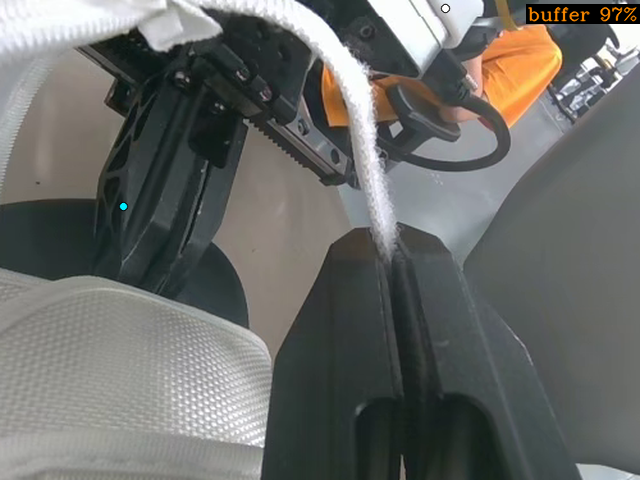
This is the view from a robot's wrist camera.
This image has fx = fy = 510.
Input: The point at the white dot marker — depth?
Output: approx. 11.8 cm
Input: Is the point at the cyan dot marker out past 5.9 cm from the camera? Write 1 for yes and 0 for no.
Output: 1
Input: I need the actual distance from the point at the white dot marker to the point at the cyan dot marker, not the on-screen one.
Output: approx. 9.6 cm
